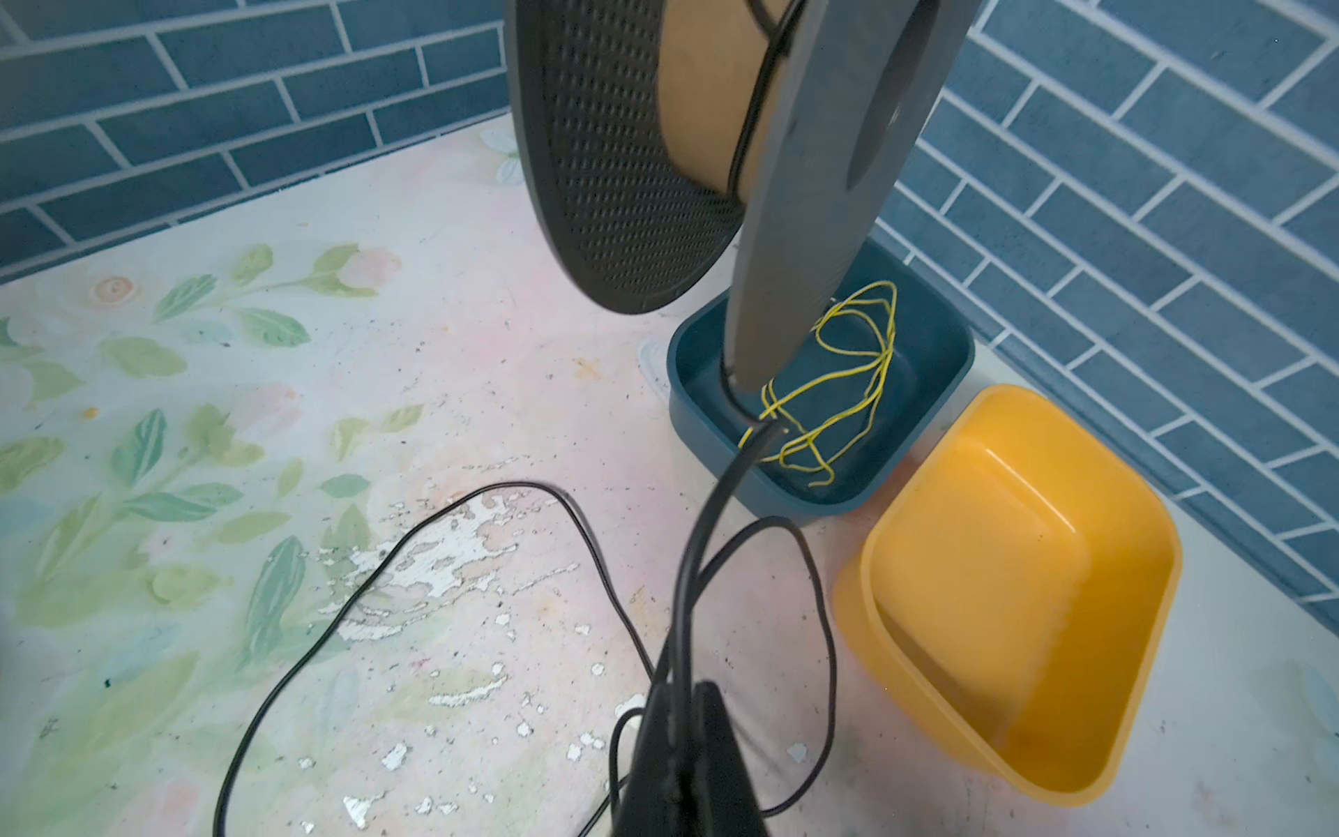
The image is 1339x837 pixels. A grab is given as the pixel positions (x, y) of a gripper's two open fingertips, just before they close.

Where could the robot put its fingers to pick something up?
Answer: [[948, 804], [968, 714]]

